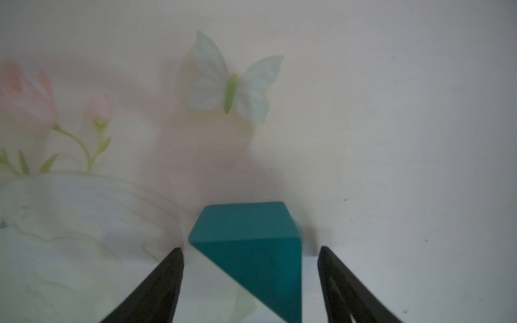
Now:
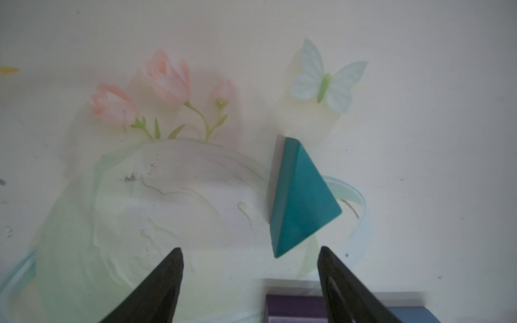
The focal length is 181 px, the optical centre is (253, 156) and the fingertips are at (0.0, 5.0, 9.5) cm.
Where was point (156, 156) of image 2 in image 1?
[28, 196]
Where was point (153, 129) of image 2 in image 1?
[18, 163]
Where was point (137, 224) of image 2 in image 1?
[20, 278]
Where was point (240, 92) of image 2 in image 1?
[123, 107]
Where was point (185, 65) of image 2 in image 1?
[46, 79]
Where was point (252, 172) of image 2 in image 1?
[156, 207]
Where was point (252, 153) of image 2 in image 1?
[151, 182]
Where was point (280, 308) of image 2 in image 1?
out of view
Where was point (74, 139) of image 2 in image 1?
out of view
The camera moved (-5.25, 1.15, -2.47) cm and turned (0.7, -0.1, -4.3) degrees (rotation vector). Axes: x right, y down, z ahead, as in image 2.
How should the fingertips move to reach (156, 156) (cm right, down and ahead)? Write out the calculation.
In image 1: (28, 196)
Lens distortion: small
Without the rotation = (28, 196) rotated by (-0.7, 0.1, 4.3) degrees = (26, 181)
Shift in x = 26 - 156 = -130 px
Pixels from centre = 26 - 253 = -227 px
Depth = (focal length * move right - pixels from centre * move ahead) / shift = (181 * (-5.25) - (-227) * (-2.47)) / (-130) = (-950.25 - 560.69) / (-130) = -1510.94 / (-130) = 11.6 cm
Right of the camera = (x - centre x) * depth / focal length = (156 - 253) * 11.6 / 181 = -6.2 cm
Down from the camera = (y - centre y) * depth / focal length = (156 - 156) * 11.6 / 181 = 0.0 cm
Offset = (right, down, depth) - fingertips = (-6.2, 0.0, 11.6) - (0.0, 5.0, 9.5) = (-6.2, -5.0, 2.1) cm
Between the fingers? no
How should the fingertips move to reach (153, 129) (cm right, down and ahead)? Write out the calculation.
In image 1: (18, 163)
Lens distortion: small
Without the rotation = (18, 163) rotated by (-0.7, 0.1, 4.3) degrees = (19, 148)
Shift in x = 19 - 153 = -134 px
Pixels from centre = 19 - 253 = -234 px
Depth = (focal length * move right - pixels from centre * move ahead) / shift = (181 * (-5.25) - (-234) * (-2.47)) / (-134) = (-950.25 - 577.98) / (-134) = -1528.23 / (-134) = 11.4 cm
Right of the camera = (x - centre x) * depth / focal length = (153 - 253) * 11.4 / 181 = -6.3 cm
Down from the camera = (y - centre y) * depth / focal length = (129 - 156) * 11.4 / 181 = -1.7 cm
Offset = (right, down, depth) - fingertips = (-6.3, -1.7, 11.4) - (0.0, 5.0, 9.5) = (-6.3, -6.7, 1.9) cm
Between the fingers? no
